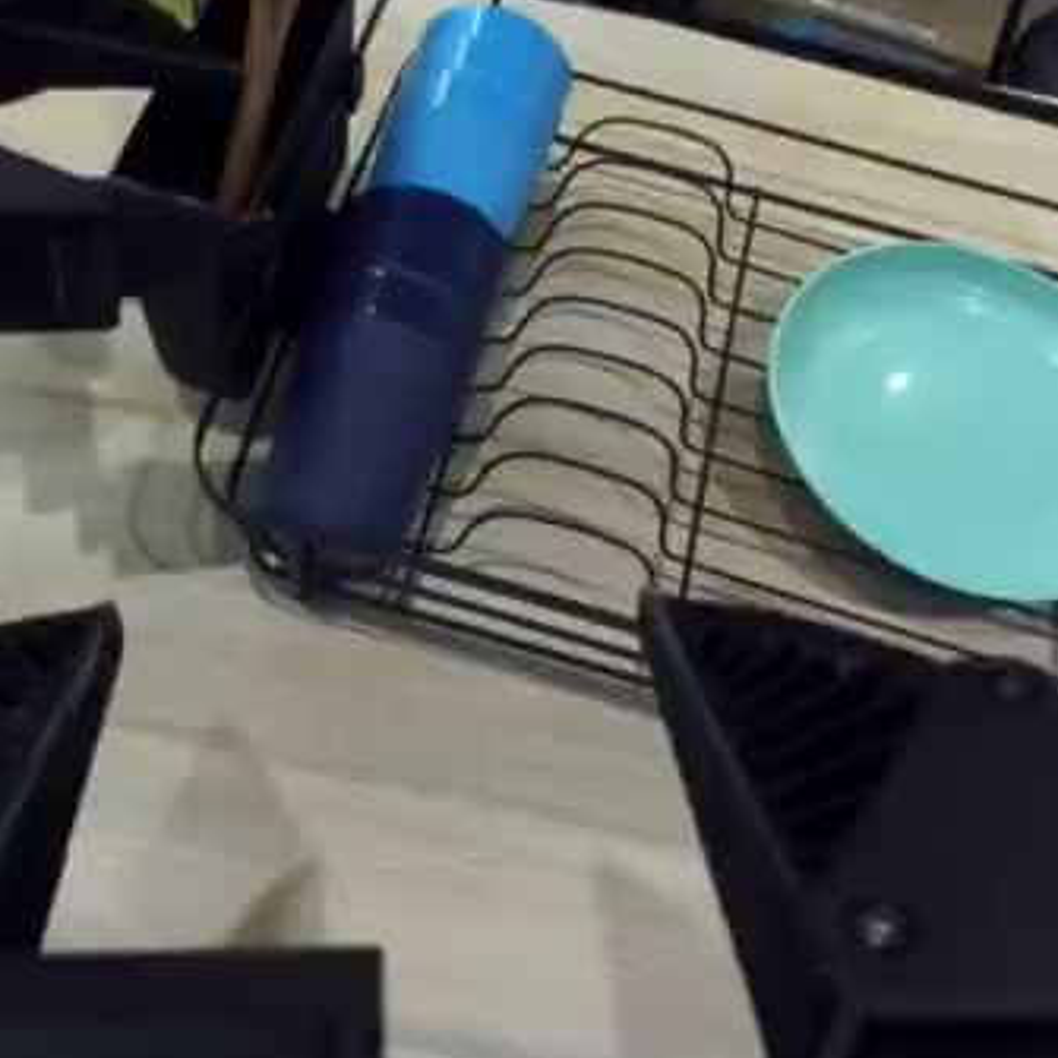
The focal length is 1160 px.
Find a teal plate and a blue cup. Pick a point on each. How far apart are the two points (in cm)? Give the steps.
Teal plate: pixel (971, 415), depth ≈ 51.3 cm
Blue cup: pixel (481, 96), depth ≈ 48.1 cm
Difference in the image plane ≈ 25.6 cm
Depth difference = 51.3 - 48.1 = 3.2 cm
Distance = sqrt(difference in the image plane^2 + depth difference^2) = sqrt(25.6^2 + 3.2^2) = 25.8 cm
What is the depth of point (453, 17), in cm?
50.4
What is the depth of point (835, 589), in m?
0.487
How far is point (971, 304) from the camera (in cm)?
52.8
